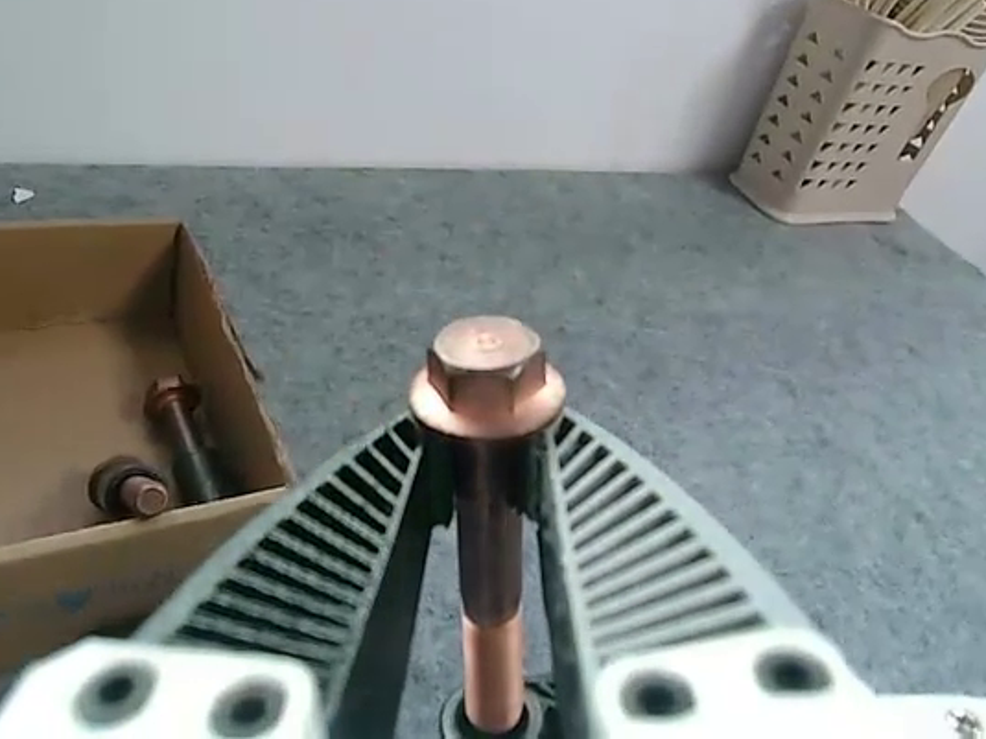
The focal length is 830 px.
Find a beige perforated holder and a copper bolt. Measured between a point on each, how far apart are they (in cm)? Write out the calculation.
Beige perforated holder: pixel (870, 94), depth ≈ 61.2 cm
Copper bolt: pixel (489, 389), depth ≈ 11.3 cm
Gap across the image ≈ 32.3 cm
Depth gap = 61.2 − 11.3 = 49.9 cm
Distance = √(gap across the image² + depth gap²) = √(32.3² + 49.9²) = 59.4 cm
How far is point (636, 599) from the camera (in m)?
0.087
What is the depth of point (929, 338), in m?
0.558
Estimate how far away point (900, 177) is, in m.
0.696
